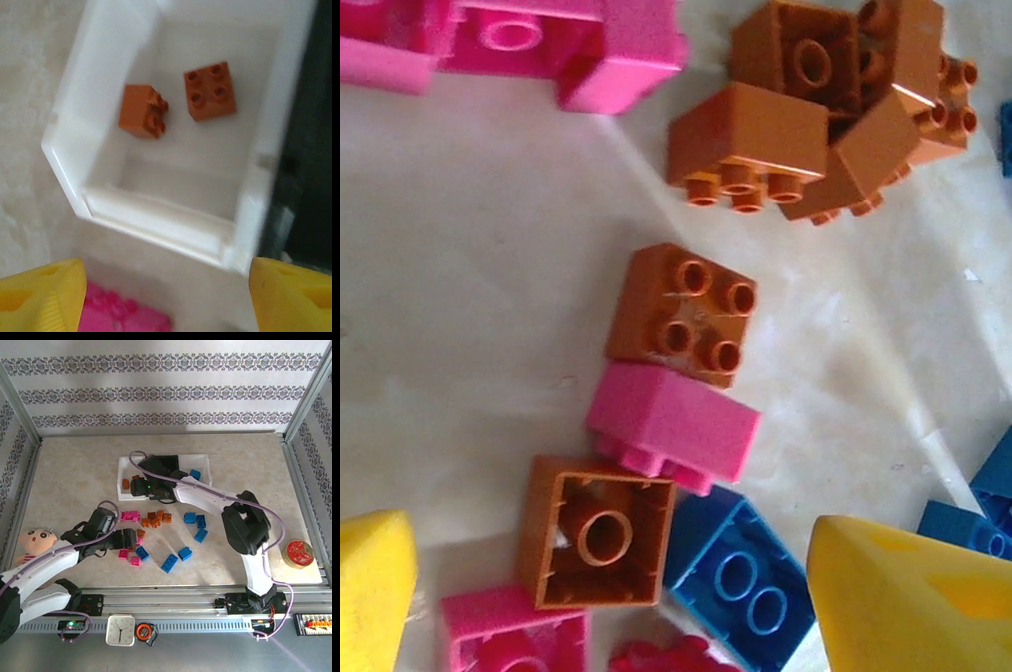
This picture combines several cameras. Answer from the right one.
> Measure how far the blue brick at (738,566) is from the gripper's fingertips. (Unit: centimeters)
7.3 centimeters
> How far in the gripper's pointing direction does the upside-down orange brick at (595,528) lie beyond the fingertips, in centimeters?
3.4 centimeters
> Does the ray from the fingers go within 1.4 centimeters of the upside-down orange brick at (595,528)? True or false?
false
